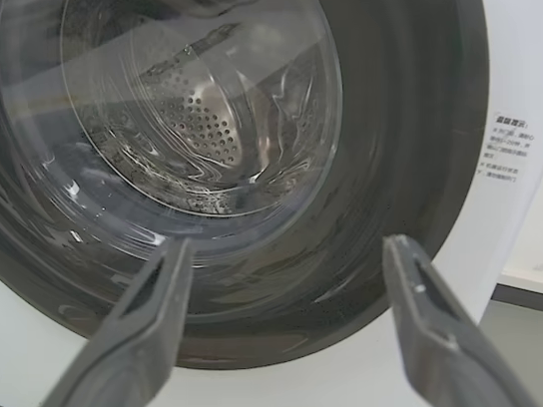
Query: depth from camera for the surface at (x=517, y=175)
Result: I'd estimate 36.4 centimeters.
Query: Please tell me the depth of the surface at (x=129, y=64) as seen from the camera.
Result: Around 45.2 centimeters.
Query: Find the distance between the surface at (x=108, y=397) and the camera.
Result: Depth: 7.9 centimeters.
Query: Estimate the camera's range to the surface at (x=194, y=220).
Result: Close to 48.7 centimeters.
